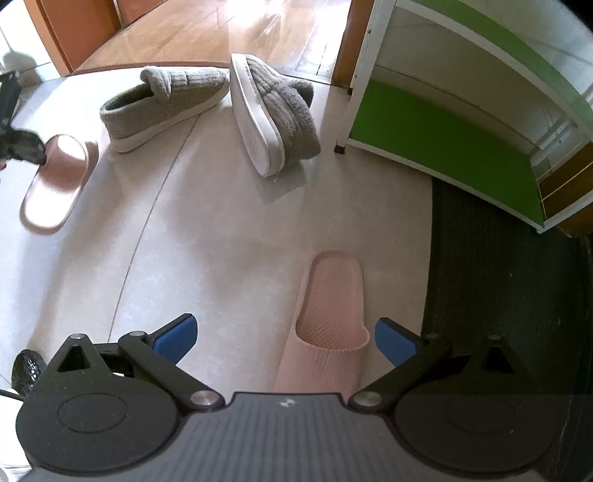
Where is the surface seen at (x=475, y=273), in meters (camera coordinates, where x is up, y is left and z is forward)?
(-0.025, -0.313, 0.413)

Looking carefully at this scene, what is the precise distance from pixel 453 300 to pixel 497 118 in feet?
1.185

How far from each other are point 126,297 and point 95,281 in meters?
0.068

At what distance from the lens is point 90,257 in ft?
1.168

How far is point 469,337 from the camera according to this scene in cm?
38.1

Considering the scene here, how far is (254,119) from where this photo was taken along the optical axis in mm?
296

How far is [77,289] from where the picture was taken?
339 mm

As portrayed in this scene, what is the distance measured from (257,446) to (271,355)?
0.321 m

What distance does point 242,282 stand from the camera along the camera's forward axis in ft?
1.224

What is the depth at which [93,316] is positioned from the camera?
331 millimetres

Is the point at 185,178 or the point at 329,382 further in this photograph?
the point at 185,178

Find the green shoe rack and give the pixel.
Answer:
(445, 130)

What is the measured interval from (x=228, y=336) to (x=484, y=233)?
1.570ft

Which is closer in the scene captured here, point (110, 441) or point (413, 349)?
point (110, 441)

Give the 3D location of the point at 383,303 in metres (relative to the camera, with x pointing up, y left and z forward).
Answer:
(-0.064, -0.125, 0.383)

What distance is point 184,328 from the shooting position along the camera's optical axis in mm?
113

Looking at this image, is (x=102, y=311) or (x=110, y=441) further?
(x=102, y=311)

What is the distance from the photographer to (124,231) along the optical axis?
1.226 feet
